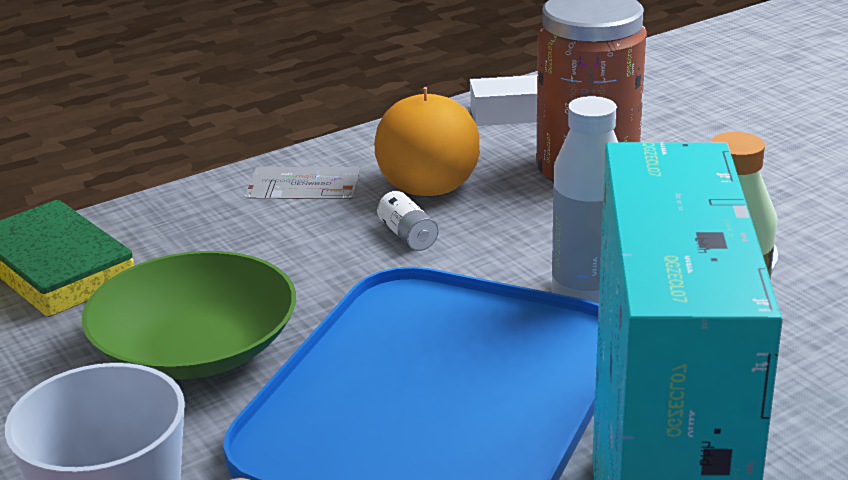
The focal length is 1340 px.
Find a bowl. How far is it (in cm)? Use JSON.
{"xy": [190, 312], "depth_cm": 90.5}
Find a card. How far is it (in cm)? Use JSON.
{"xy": [303, 183], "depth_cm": 107.2}
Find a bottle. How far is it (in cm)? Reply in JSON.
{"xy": [581, 198], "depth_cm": 86.0}
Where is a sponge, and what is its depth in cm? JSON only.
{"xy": [57, 257], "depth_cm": 93.3}
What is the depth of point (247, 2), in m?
3.846
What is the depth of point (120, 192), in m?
2.844
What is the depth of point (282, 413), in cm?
80.7
